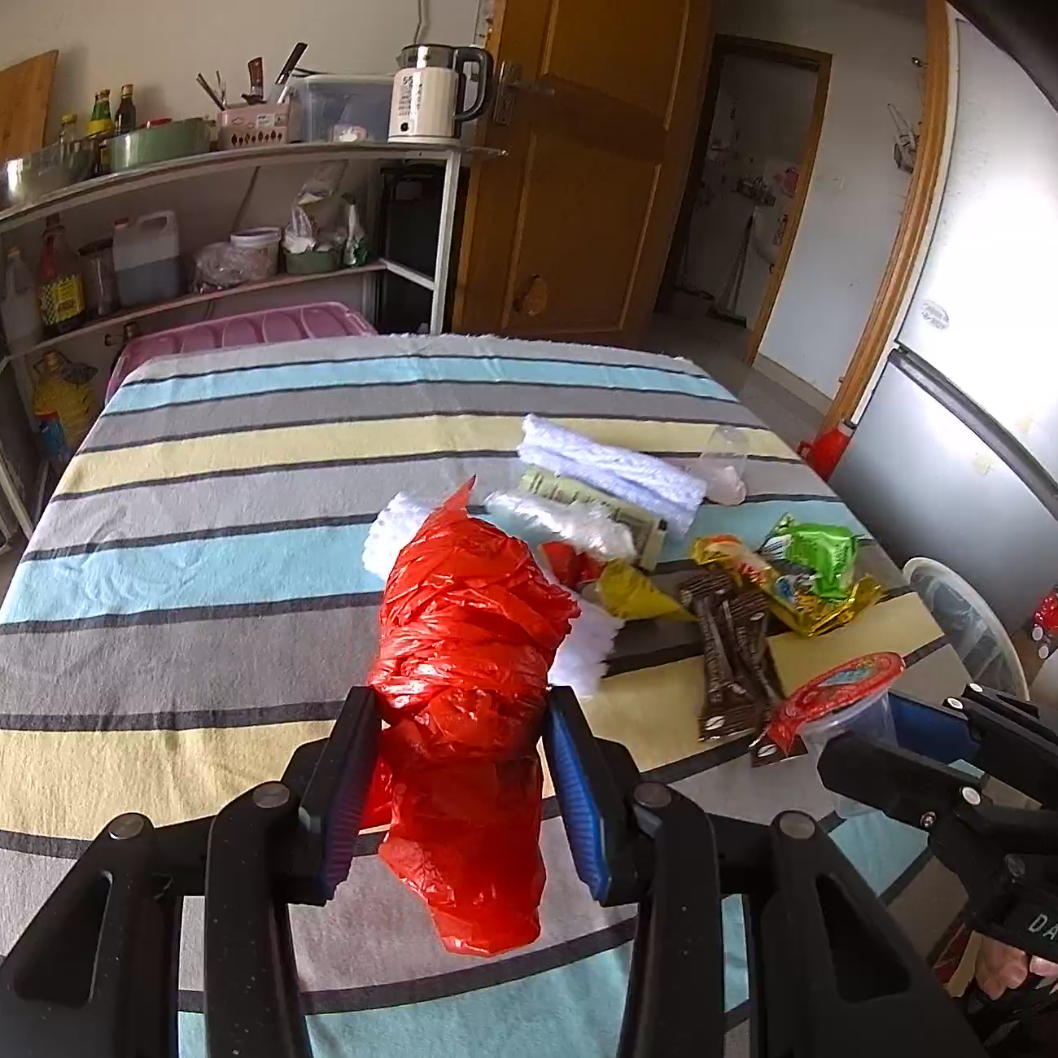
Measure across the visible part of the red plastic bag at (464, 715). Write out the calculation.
Real size ≈ 3.7 cm
Edges: (378, 705), (541, 725)
Size in pixels = √((541 - 378)² + (725 - 705)²) = 164 px
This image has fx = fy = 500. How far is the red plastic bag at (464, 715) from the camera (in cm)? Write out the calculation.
Distance from the camera = focal length · real size / size in pixels = 500 · 3.7 / 164 = 11.3 cm
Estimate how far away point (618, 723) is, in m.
0.18
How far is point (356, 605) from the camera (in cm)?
20.9
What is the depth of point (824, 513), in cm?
31.3
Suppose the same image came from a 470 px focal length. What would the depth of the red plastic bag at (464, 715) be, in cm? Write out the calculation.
Distance from the camera = focal length · real size / size in pixels = 470 · 3.7 / 164 = 10.6 cm
